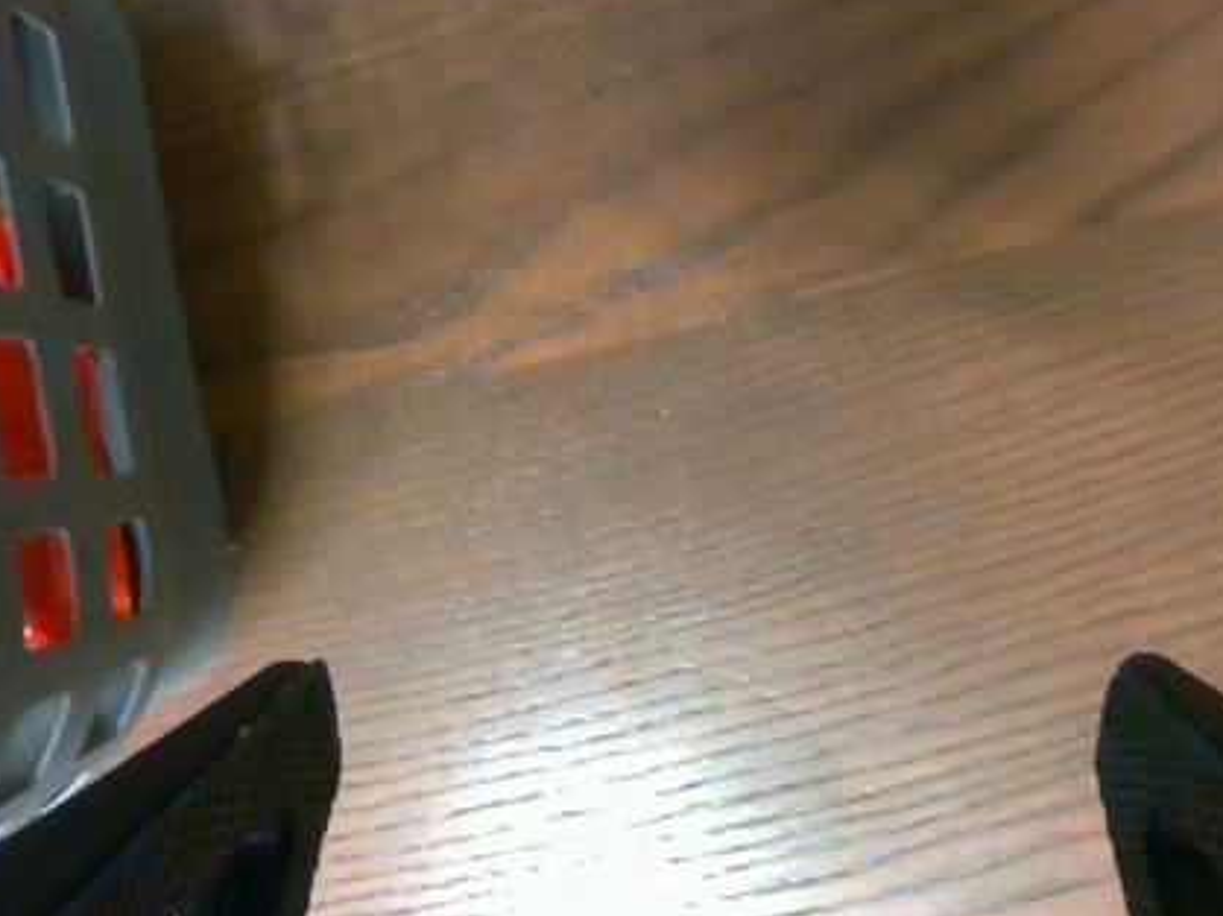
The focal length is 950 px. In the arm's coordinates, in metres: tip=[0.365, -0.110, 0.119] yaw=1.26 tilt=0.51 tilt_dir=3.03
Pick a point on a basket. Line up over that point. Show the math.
Basket: at (7, 516)
Where the gripper would land: (779, 579)
Gap right in the picture ≈ -0.127 m
Gap up in the picture ≈ 0.018 m
Picture right, in the arm's axes = (cos(yaw), sin(yaw)) = (cos(1.26), sin(1.26)) = (0.306, 0.952)
Picture up, in the arm's axes = (-sin(yaw), cos(yaw)) = (-0.952, 0.306)
Move = gap right × picture right + gap up × picture up = -0.127 × (0.306, 0.952) + 0.018 × (-0.952, 0.306) = (-0.056, -0.115) m
Goal = tip + move = (0.365, -0.110) + (-0.056, -0.115) = (0.309, -0.225) m
Distance to move = √((-0.056)² + (-0.115)²) = 0.128 m
Lined up before moving (within 0.02 m)? 0.128 ≥ 0.02, so no
